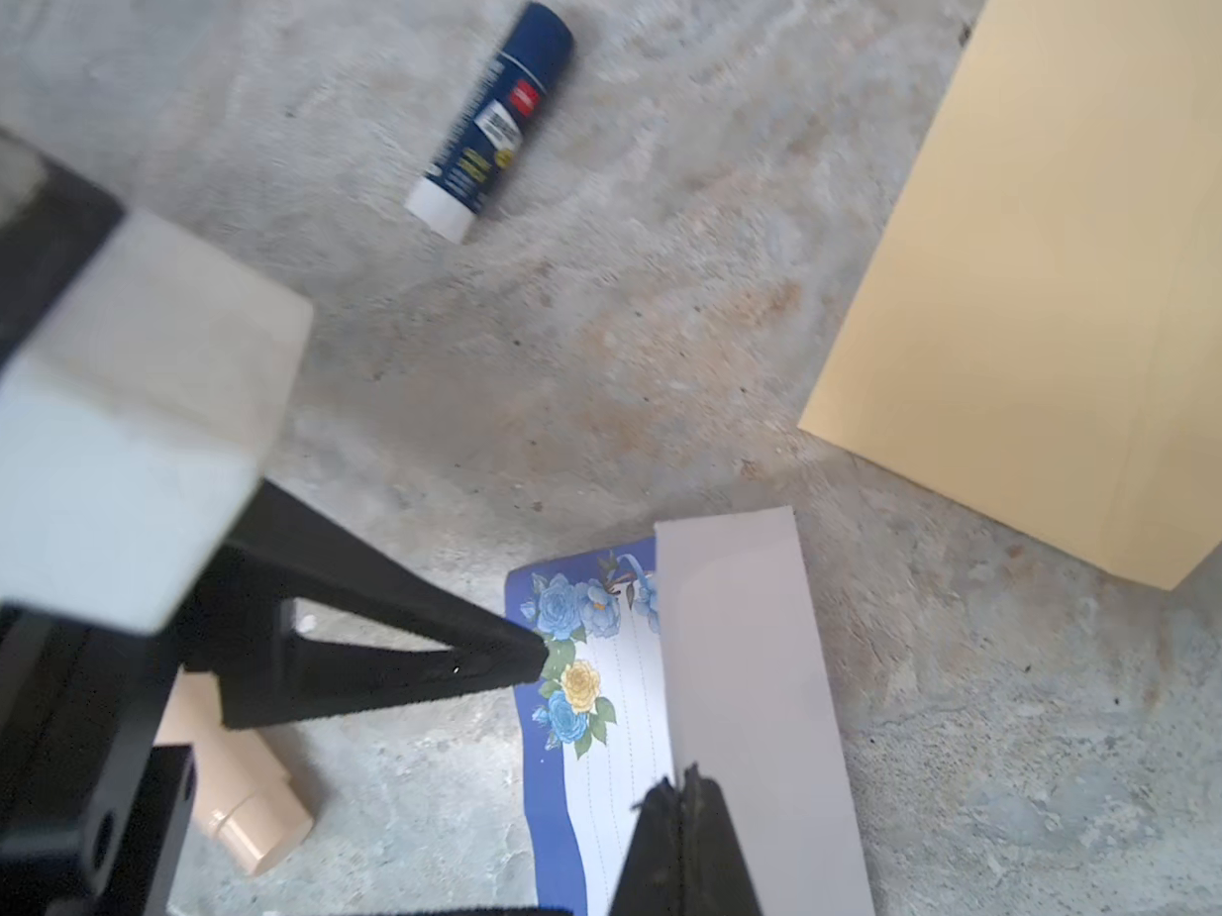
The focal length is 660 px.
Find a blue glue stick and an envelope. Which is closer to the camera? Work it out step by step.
Blue glue stick: at (501, 109), depth ≈ 27.7 cm
Envelope: at (1207, 200), depth ≈ 22.3 cm
Depths: 22.3 < 27.7
Closer to the camera: envelope
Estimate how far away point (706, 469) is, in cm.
25.5
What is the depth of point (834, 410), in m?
0.24
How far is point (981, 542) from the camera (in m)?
0.23
